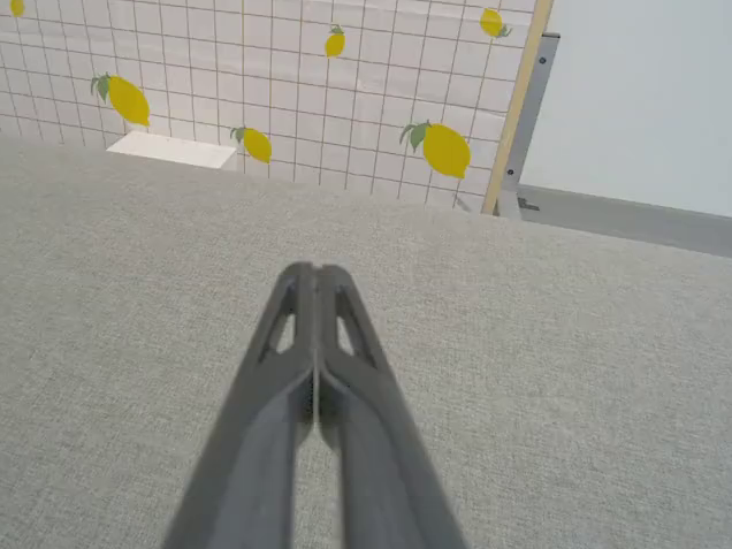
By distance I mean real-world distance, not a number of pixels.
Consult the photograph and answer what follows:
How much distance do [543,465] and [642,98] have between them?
966mm

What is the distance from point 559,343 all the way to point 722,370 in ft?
0.308

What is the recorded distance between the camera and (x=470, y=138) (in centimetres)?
94.0

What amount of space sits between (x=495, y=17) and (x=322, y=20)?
258mm

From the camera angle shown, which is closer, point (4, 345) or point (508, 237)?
point (4, 345)

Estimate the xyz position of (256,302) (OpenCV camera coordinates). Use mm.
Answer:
(-67, 17, 344)

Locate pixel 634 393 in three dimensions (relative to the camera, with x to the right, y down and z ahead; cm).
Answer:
(14.5, 6.3, 33.3)

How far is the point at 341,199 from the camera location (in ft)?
1.537

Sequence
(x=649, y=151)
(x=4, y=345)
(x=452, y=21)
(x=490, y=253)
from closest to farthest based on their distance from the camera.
(x=4, y=345) < (x=490, y=253) < (x=452, y=21) < (x=649, y=151)

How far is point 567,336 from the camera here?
1.189ft

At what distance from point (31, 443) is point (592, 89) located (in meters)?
1.069

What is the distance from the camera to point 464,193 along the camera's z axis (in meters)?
0.998

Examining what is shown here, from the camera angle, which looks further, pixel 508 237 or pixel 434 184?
pixel 434 184

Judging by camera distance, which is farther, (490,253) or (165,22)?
(165,22)

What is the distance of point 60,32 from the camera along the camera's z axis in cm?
93.0

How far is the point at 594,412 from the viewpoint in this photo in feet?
1.039

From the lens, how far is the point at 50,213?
0.393 m

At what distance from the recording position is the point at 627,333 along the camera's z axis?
0.374 meters

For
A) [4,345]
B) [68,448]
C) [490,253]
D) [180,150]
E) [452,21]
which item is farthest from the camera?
[180,150]

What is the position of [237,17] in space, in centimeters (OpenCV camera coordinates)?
(-20.6, -41.8, 87.6)

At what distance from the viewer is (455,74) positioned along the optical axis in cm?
88.1

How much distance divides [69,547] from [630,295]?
362 millimetres

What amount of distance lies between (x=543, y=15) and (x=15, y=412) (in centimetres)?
82.6
